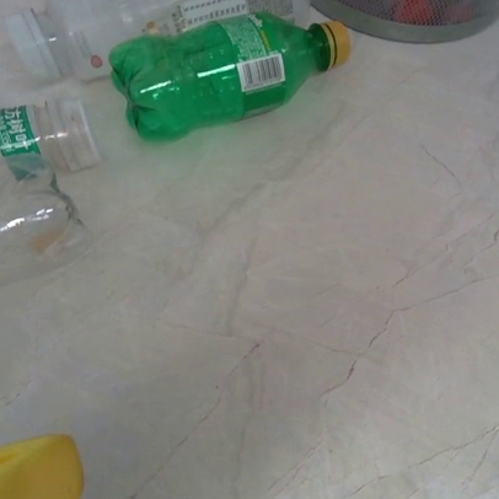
Suppose the camera were aimed squarely at the yellow cap at (338, 35). Which way, right or left, should it pan to center the green plastic bottle at (231, 69)? Answer: Left.
Would a hand coming straight in from the right edge of the frame pass the green plastic bottle at (231, 69)'s horizontal position before reaching the yellow cap at (338, 35)'s? Answer: No.
Would the grey translucent bin at (406, 12) be on the right or left hand side of a person looking over the camera's shoulder? Answer: Right.
